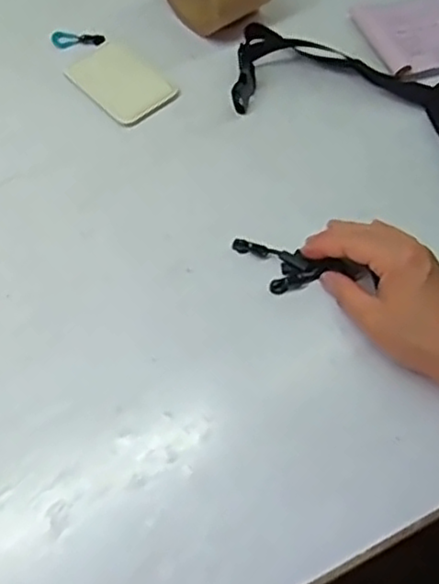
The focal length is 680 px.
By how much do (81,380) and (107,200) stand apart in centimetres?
15.8

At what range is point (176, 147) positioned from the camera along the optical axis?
1.961 feet

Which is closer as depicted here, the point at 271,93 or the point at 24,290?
the point at 24,290

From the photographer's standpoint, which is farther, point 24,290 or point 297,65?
point 297,65

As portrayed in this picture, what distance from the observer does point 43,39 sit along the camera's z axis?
684 mm

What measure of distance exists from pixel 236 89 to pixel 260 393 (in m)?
0.28

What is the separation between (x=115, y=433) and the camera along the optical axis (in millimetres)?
476

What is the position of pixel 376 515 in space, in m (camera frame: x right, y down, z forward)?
(0.099, 0.140, 0.451)

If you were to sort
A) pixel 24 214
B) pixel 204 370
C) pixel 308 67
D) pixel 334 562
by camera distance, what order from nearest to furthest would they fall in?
pixel 334 562 → pixel 204 370 → pixel 24 214 → pixel 308 67

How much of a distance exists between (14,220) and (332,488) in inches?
12.71

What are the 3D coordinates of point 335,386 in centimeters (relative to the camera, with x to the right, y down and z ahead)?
(8.2, 6.6, 49.2)

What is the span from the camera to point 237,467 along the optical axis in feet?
1.53

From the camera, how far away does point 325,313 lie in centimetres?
51.6

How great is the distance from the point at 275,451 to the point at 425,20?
1.556 feet

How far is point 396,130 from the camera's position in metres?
0.60

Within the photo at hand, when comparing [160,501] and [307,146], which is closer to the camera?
[160,501]

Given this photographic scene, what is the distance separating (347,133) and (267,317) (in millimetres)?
197

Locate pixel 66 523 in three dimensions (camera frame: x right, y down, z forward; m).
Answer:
(-0.097, 0.145, 0.453)

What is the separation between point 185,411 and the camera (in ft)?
1.58

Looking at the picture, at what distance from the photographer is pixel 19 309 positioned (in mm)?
522

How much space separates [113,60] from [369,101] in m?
0.25

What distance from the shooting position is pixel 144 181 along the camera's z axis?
57.8cm

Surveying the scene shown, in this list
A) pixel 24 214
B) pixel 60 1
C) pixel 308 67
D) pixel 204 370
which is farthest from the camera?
pixel 60 1
